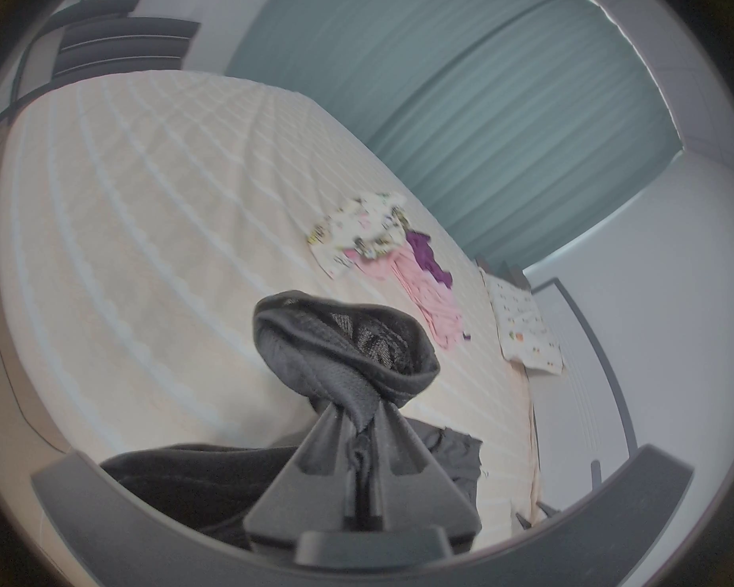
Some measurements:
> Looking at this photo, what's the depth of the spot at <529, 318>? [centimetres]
97.4
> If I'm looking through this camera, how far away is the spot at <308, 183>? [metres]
0.441
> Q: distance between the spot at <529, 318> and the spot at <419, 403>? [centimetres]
103.2
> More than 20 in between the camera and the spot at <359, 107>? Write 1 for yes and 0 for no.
1
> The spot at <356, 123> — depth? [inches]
47.7
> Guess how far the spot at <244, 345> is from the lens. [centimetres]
20.6
